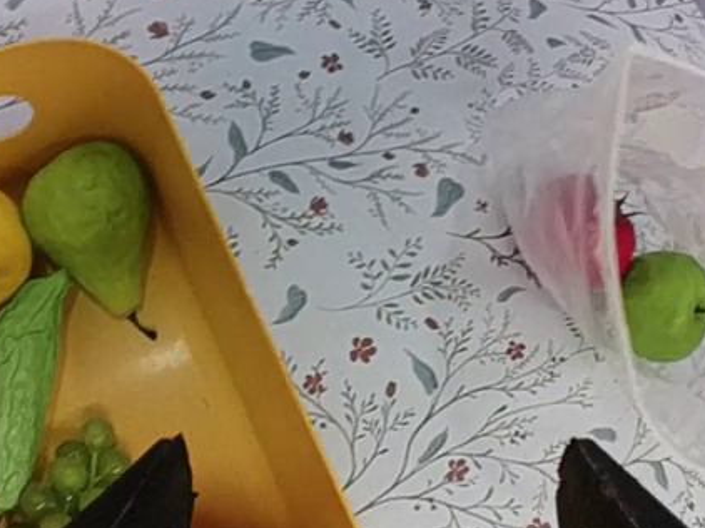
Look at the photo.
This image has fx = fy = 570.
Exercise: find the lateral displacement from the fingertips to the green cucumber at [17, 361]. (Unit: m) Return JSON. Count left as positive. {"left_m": 0.173}
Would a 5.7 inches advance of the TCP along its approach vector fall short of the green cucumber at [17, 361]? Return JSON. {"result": false}
